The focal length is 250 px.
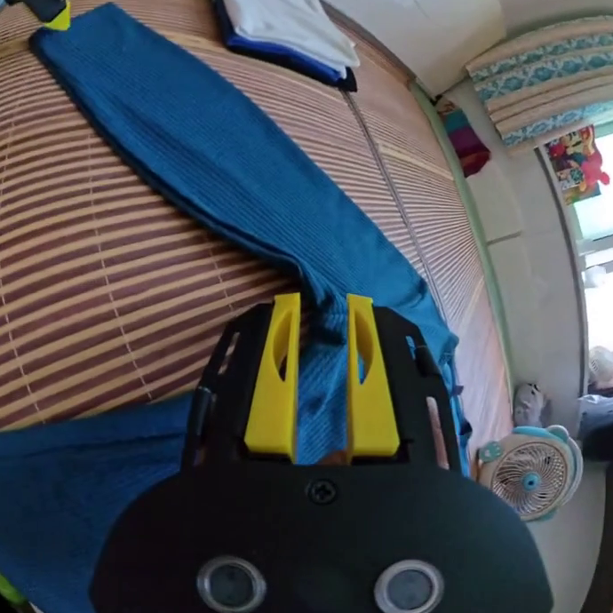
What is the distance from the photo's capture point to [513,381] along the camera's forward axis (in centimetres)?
117.1

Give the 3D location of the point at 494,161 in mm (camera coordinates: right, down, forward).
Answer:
(999, -782, 957)

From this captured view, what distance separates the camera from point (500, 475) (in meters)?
0.463

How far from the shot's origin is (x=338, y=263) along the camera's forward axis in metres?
0.260

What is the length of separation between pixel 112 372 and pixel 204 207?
0.427 feet

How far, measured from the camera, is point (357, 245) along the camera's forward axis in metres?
0.291

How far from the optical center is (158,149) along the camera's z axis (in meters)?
0.154

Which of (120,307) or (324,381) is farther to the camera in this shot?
(324,381)

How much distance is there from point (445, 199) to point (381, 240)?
0.564 meters

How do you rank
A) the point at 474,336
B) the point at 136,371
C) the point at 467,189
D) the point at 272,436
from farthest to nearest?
the point at 467,189 > the point at 474,336 > the point at 136,371 > the point at 272,436

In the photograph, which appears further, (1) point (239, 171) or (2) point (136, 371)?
(1) point (239, 171)

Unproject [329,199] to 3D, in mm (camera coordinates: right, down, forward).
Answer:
(26, -126, 277)

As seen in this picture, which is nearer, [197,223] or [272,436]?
[272,436]

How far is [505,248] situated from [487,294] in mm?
471

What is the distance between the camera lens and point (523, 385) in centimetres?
112.7

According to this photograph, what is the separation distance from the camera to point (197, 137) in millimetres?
176

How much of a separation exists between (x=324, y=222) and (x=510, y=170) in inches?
54.68

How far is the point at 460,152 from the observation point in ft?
3.416

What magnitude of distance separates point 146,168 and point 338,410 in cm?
26.3

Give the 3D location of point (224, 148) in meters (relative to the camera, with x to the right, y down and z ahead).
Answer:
(-0.077, -0.141, 0.193)

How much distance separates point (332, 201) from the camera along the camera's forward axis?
0.920ft

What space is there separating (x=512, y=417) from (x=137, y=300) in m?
1.678

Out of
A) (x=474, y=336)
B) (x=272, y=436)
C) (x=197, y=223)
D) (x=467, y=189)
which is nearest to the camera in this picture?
(x=272, y=436)
